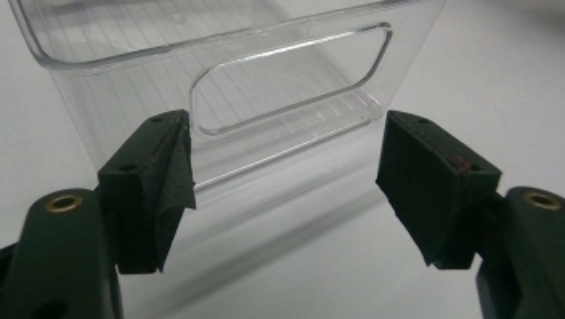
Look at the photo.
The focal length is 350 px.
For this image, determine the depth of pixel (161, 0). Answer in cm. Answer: Pixel (161, 0) sits about 24.7 centimetres away.
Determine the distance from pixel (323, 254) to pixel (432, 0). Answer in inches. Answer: My estimate is 4.5 inches.
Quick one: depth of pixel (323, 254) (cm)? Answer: Estimated at 14.9 centimetres.
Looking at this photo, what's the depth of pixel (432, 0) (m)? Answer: It's about 0.142 metres away.
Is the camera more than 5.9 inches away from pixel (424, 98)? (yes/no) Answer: Yes
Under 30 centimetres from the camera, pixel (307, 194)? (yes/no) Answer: Yes
